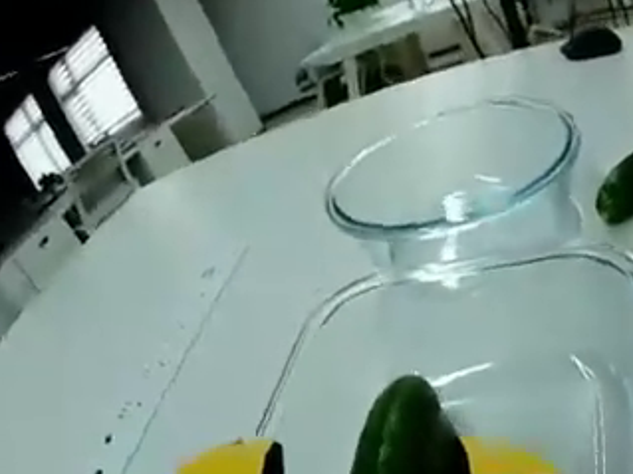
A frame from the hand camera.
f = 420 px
Operator: What is the direct line distance between the point at column 239, row 32 and the point at column 298, row 270, in meters? Roughly is fine. Return JSON.
Robot: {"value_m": 4.9}
Operator: Say the depth of the point at column 312, row 24. Use meters. Roughly is fine. Return JSON.
Robot: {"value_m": 4.2}
Operator: Depth reading at the point at column 86, row 213, in meters? Roughly is fine. Return JSON.
Robot: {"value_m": 2.2}
Operator: From where this photo was taken, how far away is the point at column 266, row 84, in meters? Roughly is fine. Return JSON.
Robot: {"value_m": 4.8}
Operator: The point at column 239, row 32 closer than the point at column 284, row 387? Return JSON.
Robot: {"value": false}
